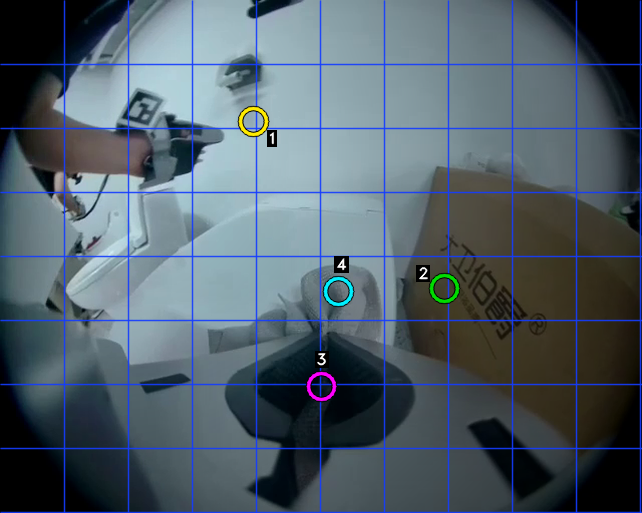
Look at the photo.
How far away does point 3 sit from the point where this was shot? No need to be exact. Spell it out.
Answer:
nine centimetres
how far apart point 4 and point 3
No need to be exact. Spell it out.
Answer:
eight centimetres
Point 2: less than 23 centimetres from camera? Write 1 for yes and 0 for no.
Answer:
0
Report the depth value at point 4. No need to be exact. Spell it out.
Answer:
twelve centimetres
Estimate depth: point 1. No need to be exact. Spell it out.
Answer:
fifty-two centimetres
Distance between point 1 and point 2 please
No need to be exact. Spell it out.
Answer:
one hundred one centimetres
